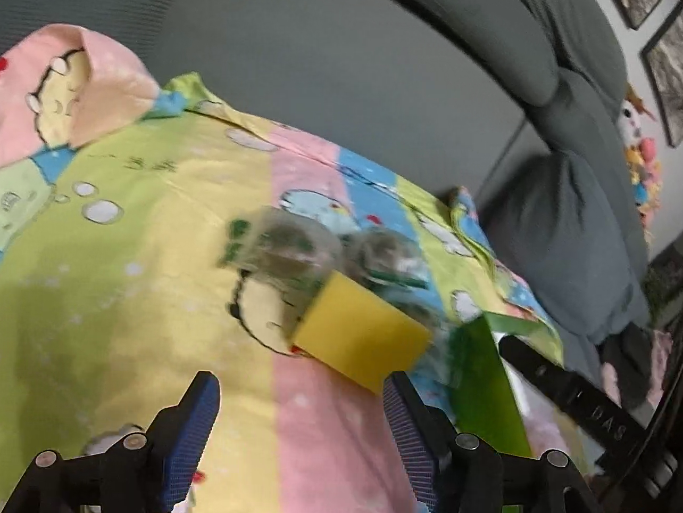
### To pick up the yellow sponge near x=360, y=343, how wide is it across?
Around 6.5 centimeters, I'd say.

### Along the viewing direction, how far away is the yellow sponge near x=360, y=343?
It's about 24.2 centimeters away.

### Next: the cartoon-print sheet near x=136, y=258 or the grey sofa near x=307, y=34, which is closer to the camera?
The cartoon-print sheet is closer to the camera.

